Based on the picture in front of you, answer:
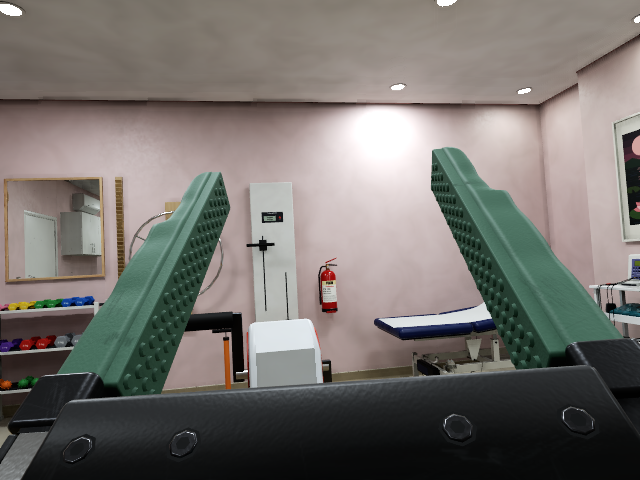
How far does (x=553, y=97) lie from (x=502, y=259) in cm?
512.2

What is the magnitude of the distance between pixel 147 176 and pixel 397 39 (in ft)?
8.103

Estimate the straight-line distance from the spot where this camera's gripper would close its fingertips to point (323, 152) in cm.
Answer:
409.7

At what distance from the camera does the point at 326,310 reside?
3931 mm

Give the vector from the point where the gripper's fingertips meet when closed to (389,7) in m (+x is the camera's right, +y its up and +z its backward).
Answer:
(0.436, 1.443, -2.492)

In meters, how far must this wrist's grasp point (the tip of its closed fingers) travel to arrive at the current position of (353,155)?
4.154

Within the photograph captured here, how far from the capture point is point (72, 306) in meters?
3.394

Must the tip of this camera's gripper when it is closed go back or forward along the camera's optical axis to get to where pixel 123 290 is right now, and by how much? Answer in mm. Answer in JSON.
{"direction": "back", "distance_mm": 60}

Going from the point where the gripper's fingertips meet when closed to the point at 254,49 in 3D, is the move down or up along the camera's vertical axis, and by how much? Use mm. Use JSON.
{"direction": "up", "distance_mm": 1374}

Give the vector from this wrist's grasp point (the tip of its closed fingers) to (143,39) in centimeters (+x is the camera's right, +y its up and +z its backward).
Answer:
(-120.8, 134.6, -271.1)

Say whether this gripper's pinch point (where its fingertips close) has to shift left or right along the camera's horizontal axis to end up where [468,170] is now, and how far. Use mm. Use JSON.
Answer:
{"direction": "right", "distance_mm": 47}

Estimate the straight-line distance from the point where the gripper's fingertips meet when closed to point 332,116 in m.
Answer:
4.224

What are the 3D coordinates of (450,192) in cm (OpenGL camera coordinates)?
(4.2, 1.5, -13.7)

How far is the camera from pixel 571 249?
423.0 cm

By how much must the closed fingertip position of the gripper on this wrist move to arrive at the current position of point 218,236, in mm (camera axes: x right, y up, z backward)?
(-39, -23, 15)

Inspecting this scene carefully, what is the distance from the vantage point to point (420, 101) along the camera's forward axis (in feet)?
14.162

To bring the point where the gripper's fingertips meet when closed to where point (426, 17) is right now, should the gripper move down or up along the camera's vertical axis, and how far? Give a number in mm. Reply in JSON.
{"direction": "up", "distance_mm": 1451}

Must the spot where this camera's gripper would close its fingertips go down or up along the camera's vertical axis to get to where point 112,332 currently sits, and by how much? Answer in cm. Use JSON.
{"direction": "down", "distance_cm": 4.4}

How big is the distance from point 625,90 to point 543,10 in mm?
1125

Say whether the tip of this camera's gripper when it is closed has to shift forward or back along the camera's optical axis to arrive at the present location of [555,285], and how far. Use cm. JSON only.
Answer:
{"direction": "back", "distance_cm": 7.7}
